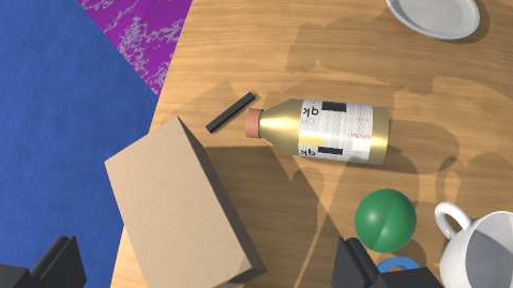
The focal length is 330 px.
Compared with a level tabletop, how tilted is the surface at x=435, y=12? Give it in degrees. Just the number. 0
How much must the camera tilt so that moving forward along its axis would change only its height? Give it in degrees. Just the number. 26
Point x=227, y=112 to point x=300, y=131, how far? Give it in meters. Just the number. 0.11
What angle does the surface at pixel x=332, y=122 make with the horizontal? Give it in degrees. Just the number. 11
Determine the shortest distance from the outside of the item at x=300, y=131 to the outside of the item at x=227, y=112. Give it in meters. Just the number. 0.03
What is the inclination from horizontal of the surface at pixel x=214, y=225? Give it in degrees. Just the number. 0
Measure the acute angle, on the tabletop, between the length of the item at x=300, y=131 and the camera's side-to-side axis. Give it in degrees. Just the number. 11
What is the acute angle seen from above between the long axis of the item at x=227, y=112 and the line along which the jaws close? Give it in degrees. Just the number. 36
